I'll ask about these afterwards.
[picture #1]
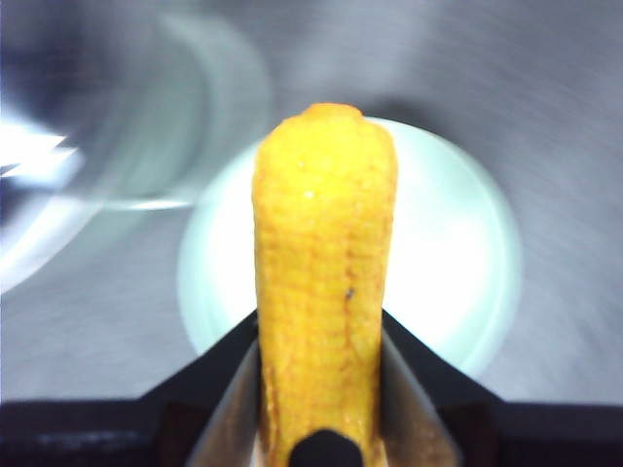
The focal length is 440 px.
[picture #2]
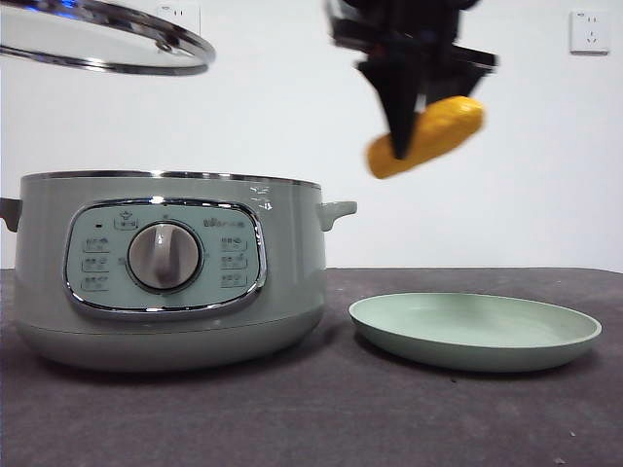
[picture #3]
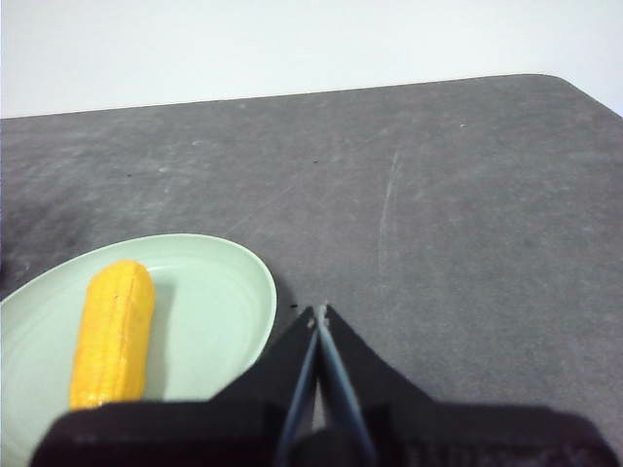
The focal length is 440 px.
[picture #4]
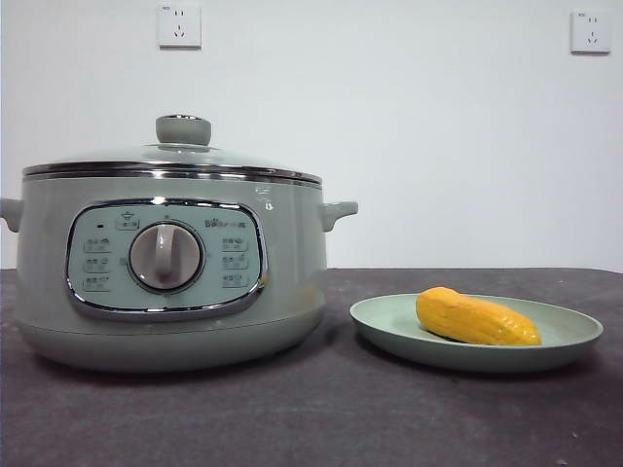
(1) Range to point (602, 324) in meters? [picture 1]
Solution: 0.317 m, roughly.
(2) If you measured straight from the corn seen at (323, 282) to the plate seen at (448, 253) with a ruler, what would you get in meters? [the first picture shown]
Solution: approx 0.217 m
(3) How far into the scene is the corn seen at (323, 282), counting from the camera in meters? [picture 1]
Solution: 0.093 m from the camera.
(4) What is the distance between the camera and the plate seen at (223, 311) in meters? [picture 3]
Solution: 0.308 m.
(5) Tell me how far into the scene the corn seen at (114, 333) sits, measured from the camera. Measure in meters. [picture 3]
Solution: 0.254 m, roughly.
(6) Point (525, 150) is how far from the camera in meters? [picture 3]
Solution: 0.489 m or so.
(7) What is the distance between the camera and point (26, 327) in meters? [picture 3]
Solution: The depth is 0.307 m.
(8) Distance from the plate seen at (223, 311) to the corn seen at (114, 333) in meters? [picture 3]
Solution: Somewhere around 0.075 m.
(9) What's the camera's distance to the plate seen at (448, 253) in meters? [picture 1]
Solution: The camera is 0.293 m from the plate seen at (448, 253).
